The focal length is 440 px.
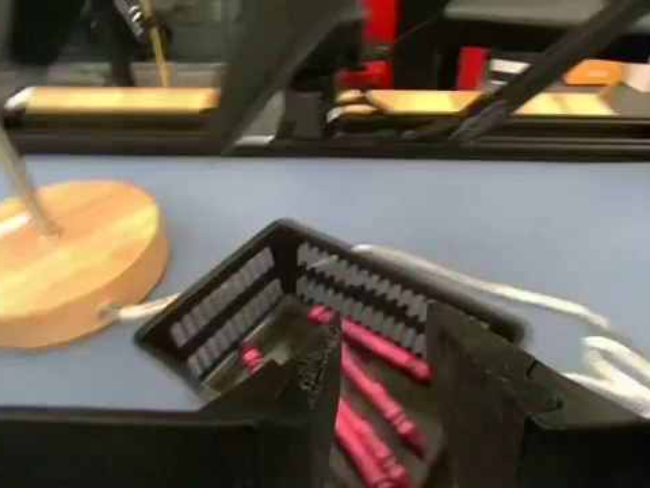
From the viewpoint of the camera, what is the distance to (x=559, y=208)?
14.01 inches

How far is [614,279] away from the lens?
29.5cm

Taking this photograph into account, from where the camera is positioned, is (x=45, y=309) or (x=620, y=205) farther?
(x=620, y=205)

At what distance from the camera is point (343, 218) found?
0.350 meters

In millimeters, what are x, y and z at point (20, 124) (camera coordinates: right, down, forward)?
(-324, -128, 470)

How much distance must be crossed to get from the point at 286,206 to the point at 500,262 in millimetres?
171

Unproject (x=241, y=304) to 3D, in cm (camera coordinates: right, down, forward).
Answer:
(-4.8, 3.5, 25.5)

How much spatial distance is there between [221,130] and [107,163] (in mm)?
393

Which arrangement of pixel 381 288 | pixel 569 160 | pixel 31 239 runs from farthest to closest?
pixel 569 160 > pixel 31 239 > pixel 381 288

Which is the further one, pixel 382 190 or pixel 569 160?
pixel 569 160

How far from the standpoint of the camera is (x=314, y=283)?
0.881 ft

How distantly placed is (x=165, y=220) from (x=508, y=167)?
30.6cm

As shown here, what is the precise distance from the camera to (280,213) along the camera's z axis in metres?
0.357

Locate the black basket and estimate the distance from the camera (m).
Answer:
(234, 293), 0.249 m

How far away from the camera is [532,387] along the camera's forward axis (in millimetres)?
63

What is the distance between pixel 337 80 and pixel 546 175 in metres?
0.209

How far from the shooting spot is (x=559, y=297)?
0.285 m

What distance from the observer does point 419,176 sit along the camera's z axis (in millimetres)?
393
